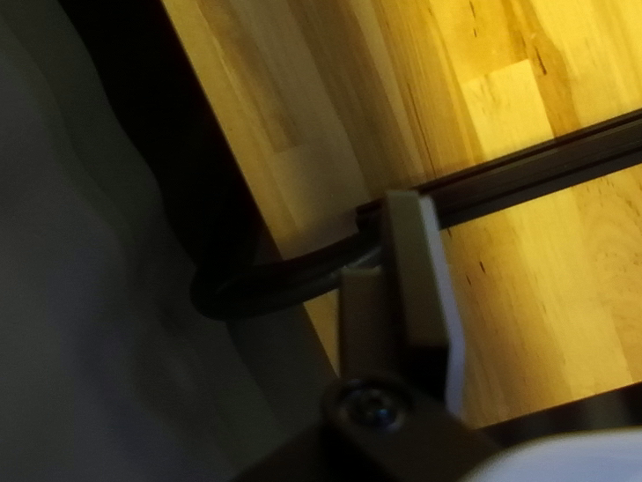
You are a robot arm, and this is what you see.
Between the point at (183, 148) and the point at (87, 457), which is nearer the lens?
point at (87, 457)
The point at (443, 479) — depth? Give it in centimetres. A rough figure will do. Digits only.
9
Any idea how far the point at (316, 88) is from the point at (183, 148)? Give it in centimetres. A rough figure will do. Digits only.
15
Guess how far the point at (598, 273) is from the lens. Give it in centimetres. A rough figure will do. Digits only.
50
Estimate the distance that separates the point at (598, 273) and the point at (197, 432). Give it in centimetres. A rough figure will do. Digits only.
25
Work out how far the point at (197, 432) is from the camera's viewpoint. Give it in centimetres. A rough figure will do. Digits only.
56
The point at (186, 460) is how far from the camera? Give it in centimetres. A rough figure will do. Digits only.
54
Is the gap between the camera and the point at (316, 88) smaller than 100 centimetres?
Yes.
